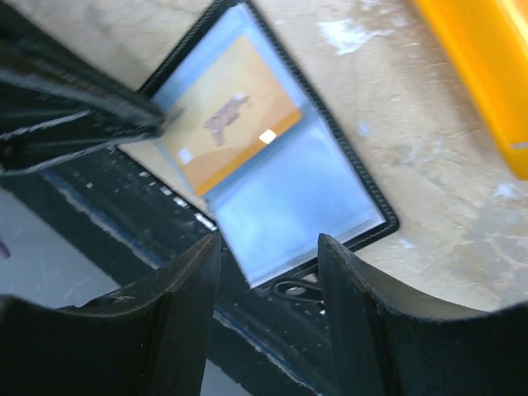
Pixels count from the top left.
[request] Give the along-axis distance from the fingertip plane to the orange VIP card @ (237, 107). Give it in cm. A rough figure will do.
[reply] Around 7 cm
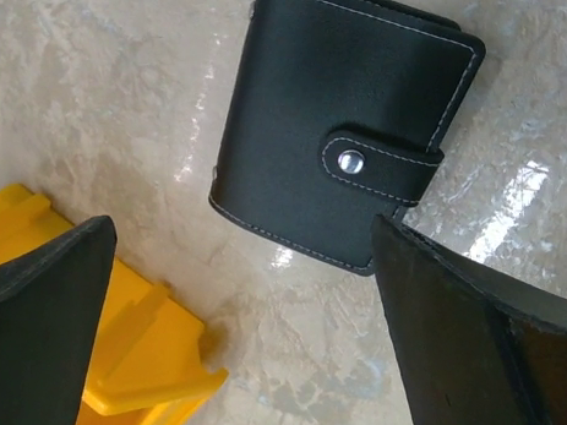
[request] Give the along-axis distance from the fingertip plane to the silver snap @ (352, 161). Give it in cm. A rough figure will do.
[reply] Around 3 cm
